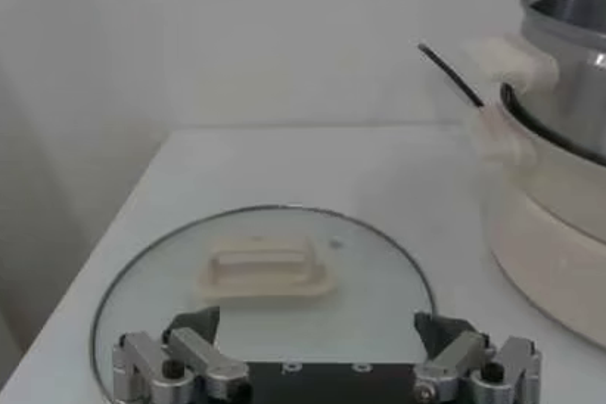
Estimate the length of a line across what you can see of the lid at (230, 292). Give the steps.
Real size ≈ 28.8 cm
Endpoints: (101, 303), (423, 277)
Size in the image = √((423 - 101)² + (303 - 277)²) = 323 px
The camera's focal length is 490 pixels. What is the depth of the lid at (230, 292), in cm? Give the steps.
Distance from the camera = focal length × real size / size in the image = 490 × 28.8 / 323 = 43.7 cm
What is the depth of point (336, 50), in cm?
65.0
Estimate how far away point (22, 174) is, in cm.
77.7
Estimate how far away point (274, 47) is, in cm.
65.2
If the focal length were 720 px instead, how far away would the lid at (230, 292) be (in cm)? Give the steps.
Distance from the camera = focal length × real size / size in the image = 720 × 28.8 / 323 = 64.2 cm
